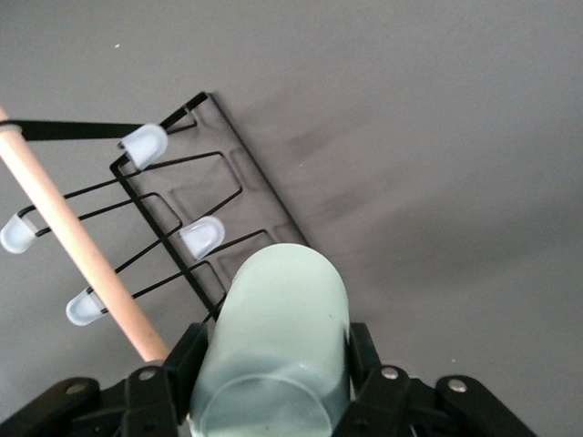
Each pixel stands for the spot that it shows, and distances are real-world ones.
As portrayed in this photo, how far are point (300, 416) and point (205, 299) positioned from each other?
0.946ft

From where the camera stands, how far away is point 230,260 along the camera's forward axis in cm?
36.9

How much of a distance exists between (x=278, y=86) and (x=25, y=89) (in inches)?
10.40

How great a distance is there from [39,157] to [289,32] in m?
0.293

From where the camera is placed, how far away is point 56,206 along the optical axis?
0.178 m

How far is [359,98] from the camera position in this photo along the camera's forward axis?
32.0 cm

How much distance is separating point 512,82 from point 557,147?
70 mm

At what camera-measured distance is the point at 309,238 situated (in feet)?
1.161

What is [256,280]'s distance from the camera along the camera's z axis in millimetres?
155

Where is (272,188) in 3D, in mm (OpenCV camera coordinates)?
(-21, -31, 348)

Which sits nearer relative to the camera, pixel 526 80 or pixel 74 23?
pixel 526 80

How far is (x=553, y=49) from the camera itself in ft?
0.958

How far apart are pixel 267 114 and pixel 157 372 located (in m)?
0.266

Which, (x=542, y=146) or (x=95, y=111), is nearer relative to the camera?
(x=542, y=146)

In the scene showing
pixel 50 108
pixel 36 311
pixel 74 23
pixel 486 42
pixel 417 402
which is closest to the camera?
pixel 417 402

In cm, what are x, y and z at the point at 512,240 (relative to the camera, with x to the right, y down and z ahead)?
(20.6, 2.0, 32.9)

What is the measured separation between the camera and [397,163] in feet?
1.075

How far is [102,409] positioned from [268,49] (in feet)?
1.004

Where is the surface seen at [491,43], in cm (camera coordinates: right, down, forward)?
(16.8, -15.0, 29.7)

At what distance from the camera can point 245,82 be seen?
0.330m

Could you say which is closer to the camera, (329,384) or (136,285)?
(329,384)

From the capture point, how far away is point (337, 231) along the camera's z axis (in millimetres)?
349

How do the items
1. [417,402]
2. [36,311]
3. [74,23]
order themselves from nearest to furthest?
[417,402]
[74,23]
[36,311]
